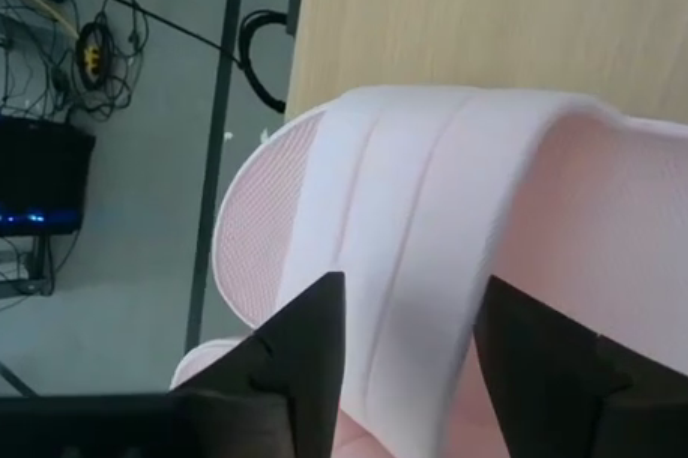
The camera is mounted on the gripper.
Question: how far sideways is the pink slide from the tool tip
I need it in meters. Format: JSON Use signs: + is right.
Answer: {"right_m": 0.054}

Question: Compute the depth of the pink slide in camera coordinates. I need it in meters. Format: JSON
Answer: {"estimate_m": 0.105}

Question: How far above or below the gripper's pointing line does the pink slide sit in the in-hand camera (meters)? Format: JSON Count down as positive.
Answer: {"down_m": -0.017}

